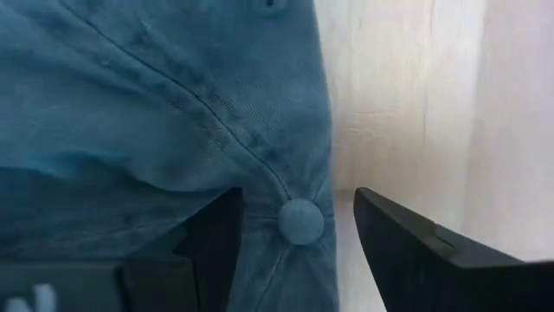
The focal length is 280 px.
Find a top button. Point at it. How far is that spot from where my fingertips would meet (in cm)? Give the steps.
Where the fingertips would meet: at (305, 205), depth ≈ 10.9 cm
Top button: at (300, 217), depth ≈ 10.4 cm
Forward = object depth - fingertip depth = 10.4 - 10.9 = -0.5 cm
Right of the fingertips ≈ -0.2 cm
Down from the fingertips ≈ 0.4 cm
Distance = √(forward² + right² + down²) = √((-0.5)² + (-0.2)² + 0.4²) = 0.7 cm
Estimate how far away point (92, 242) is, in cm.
10.2
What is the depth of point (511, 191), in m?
0.117
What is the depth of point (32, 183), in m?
0.094
